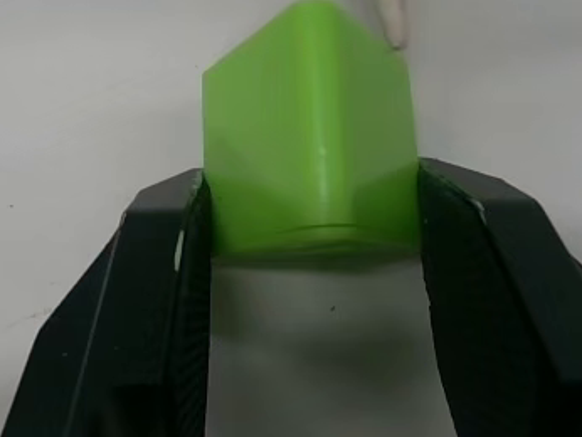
Which is the closer of the two, the surface at (x=369, y=247) or the surface at (x=2, y=205)? Answer in a sentence. Of the surface at (x=369, y=247) and the surface at (x=2, y=205), the shallower in depth is the surface at (x=369, y=247).
Which is further into the scene, the surface at (x=185, y=175) or the surface at (x=116, y=256)? Answer in a sentence. Between the surface at (x=185, y=175) and the surface at (x=116, y=256), the one lying at greater depth is the surface at (x=185, y=175).
Less than 13 centimeters between the lens and the lime green block seen at (x=308, y=136)? Yes
dist the surface at (x=369, y=247) to the surface at (x=313, y=368) (cm)? Answer in a sentence. The actual distance between the surface at (x=369, y=247) and the surface at (x=313, y=368) is close to 2.3 centimeters.
Depth estimate for the surface at (x=120, y=89), please. Give it in cm. Answer in a sentence. In this image, the depth of the surface at (x=120, y=89) is roughly 11.2 centimeters.
From this vantage point, how far off is the surface at (x=409, y=88) (cm)? Answer in a sentence. The camera sees the surface at (x=409, y=88) at a depth of 10.0 centimeters.
